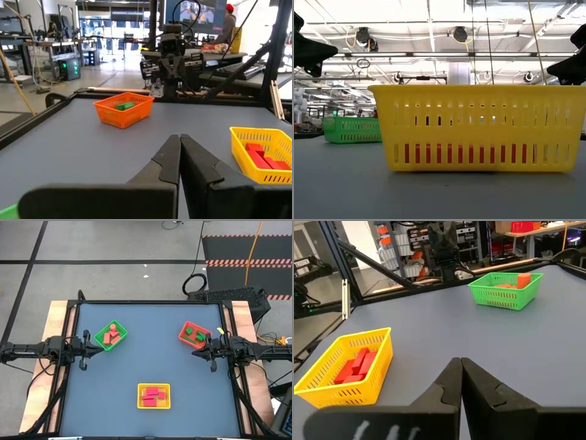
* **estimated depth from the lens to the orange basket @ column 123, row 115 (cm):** 51.5
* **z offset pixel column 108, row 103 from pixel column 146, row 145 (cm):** 15.3
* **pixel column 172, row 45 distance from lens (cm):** 55.6
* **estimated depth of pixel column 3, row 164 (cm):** 39.7
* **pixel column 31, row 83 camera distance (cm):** 430.3
